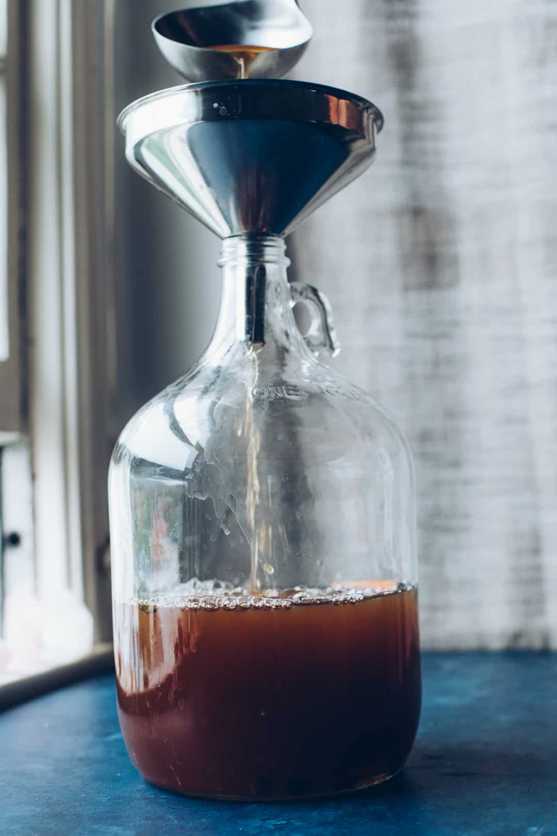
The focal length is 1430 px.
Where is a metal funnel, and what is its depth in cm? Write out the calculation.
Position in the image: (251, 149)
Edges: (126, 149), (374, 147)
Apparent size = √((374 - 126)² + (149 - 147)²) = 248 px
Real size ≈ 13.0 cm
Distance = focal length × real size / apparent size = 1430 × 13.0 / 248 = 75.0 cm
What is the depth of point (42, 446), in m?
1.098
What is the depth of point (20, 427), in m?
1.082
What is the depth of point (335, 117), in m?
0.748
